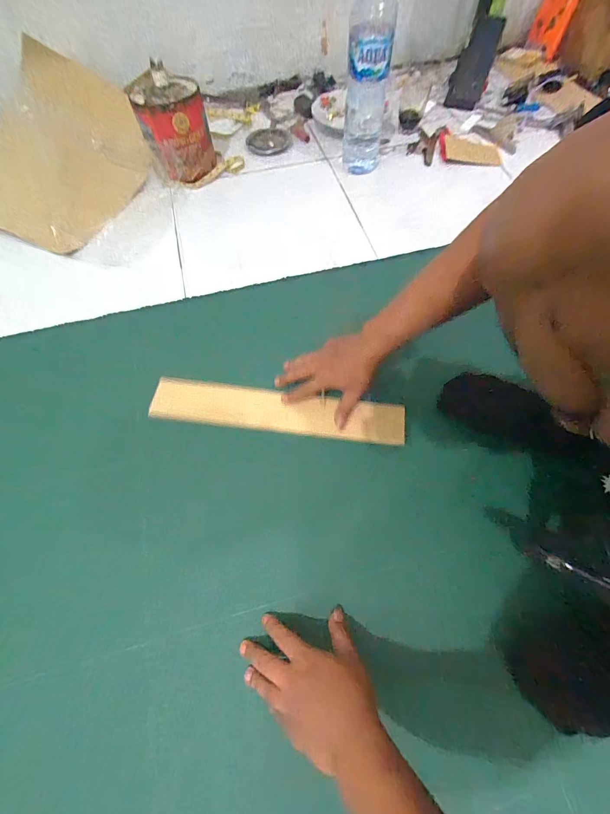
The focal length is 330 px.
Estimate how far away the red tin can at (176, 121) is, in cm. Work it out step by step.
Endpoints: (151, 59), (203, 178)
Physical size ~ 28.9 cm
Size in pixels = sqrt((203 - 151)**2 + (178 - 59)**2) = 130 px
Depth = focal length * physical size / size in pixels = 330 * 28.9 / 130 = 73.4 cm
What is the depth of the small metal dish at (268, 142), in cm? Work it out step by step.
Endpoints: (245, 144), (291, 139)
Physical size ~ 12.1 cm
Size in pixels = sqrt((291 - 245)**2 + (144 - 139)**2) = 46 px
Depth = focal length * physical size / size in pixels = 330 * 12.1 / 46 = 86.8 cm
